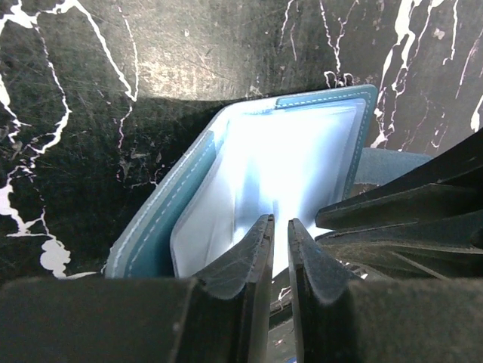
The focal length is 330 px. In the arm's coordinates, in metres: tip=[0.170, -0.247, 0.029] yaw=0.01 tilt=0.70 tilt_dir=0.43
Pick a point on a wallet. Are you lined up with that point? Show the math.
Wallet: at (197, 190)
Where the gripper would land if lowered straight down: (262, 208)
Offset right in the image ≈ -0.033 m
Offset up in the image ≈ 0.027 m
Image right, in the arm's axes = (cos(yaw), sin(yaw)) = (cos(0.01), sin(0.01)) = (1.000, 0.010)
Image up, in the arm's axes = (-sin(yaw), cos(yaw)) = (-0.010, 1.000)
Move = offset right × image right + offset up × image up = -0.033 × (1.000, 0.010) + 0.027 × (-0.010, 1.000) = (-0.033, 0.027) m
Target = tip + move = (0.170, -0.247) + (-0.033, 0.027) = (0.137, -0.220) m
Length of the move = √((-0.033)² + 0.027²) = 0.043 m
Lined up (within 0.02 m)? 0.043 ≥ 0.02, so no
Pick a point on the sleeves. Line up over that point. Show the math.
Sleeves: at (287, 165)
Where the gripper would land if lowered straight down: (262, 208)
Offset right in the image ≈ 0.014 m
Offset up in the image ≈ 0.019 m
Image right, in the arm's axes = (cos(yaw), sin(yaw)) = (cos(0.01), sin(0.01)) = (1.000, 0.010)
Image up, in the arm's axes = (-sin(yaw), cos(yaw)) = (-0.010, 1.000)
Move = offset right × image right + offset up × image up = 0.014 × (1.000, 0.010) + 0.019 × (-0.010, 1.000) = (0.014, 0.019) m
Target = tip + move = (0.170, -0.247) + (0.014, 0.019) = (0.184, -0.228) m
Length of the move = √(0.014² + 0.019²) = 0.024 m
Already lined up (within 0.02 m)? 0.024 ≥ 0.02, so no
